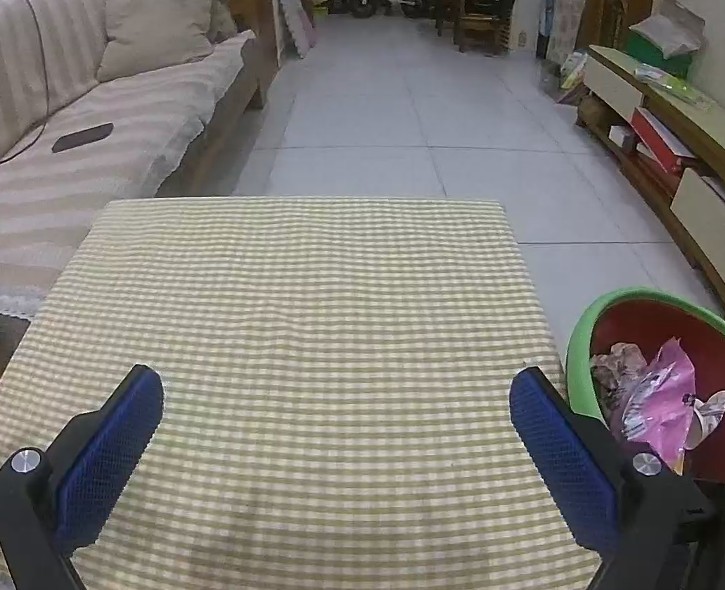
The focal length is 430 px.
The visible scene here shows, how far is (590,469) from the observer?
0.074 metres

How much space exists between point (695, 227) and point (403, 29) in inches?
121.57

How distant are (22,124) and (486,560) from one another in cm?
143.0

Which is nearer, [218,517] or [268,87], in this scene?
[218,517]

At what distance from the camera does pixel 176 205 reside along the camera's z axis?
53.5 cm

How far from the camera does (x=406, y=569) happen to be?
0.811ft

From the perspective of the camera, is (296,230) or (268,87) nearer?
(296,230)

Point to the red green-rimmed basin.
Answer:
(581, 341)

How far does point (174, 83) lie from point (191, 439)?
1.197 metres

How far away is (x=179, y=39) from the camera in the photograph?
127.8 centimetres

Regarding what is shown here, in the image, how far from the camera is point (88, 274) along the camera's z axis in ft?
1.435

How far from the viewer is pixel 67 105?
1.097 m

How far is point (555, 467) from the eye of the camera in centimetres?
8.7

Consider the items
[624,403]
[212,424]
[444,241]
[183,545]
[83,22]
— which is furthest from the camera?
[83,22]

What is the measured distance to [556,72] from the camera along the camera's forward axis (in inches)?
79.55

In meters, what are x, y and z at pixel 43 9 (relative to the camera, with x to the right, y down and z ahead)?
(-1.039, -0.908, 0.888)

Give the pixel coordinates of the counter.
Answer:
[299,312]

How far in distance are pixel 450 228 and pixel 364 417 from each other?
262 millimetres

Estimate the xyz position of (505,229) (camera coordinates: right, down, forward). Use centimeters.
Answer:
(17.3, -7.6, 50.0)
